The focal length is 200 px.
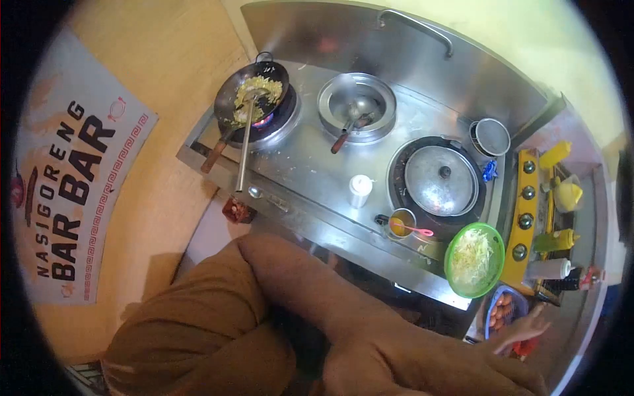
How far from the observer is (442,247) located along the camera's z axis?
1.941 feet

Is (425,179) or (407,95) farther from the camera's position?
(407,95)

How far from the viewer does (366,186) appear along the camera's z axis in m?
0.51

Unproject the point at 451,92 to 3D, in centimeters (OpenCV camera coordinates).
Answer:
(59.2, -47.5, 70.7)

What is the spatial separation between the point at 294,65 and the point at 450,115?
789 millimetres

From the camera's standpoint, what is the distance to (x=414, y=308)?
0.77m

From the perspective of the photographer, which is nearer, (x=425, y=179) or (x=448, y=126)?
(x=425, y=179)

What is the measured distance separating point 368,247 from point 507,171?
666 mm

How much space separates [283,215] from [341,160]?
0.29m

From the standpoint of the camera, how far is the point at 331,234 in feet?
2.08

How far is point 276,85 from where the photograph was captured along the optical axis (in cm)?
78.0

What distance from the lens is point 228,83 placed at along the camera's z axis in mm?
757

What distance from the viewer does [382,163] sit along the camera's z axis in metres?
0.71

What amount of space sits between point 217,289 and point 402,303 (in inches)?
35.47

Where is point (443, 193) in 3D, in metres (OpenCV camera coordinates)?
(0.355, -0.007, 0.523)

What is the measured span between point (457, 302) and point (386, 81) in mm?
923

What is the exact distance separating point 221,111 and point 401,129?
765mm

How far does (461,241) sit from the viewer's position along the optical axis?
1.692 feet

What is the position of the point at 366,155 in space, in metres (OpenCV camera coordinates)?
(0.163, -0.150, 0.730)

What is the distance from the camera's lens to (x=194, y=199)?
4.030 ft
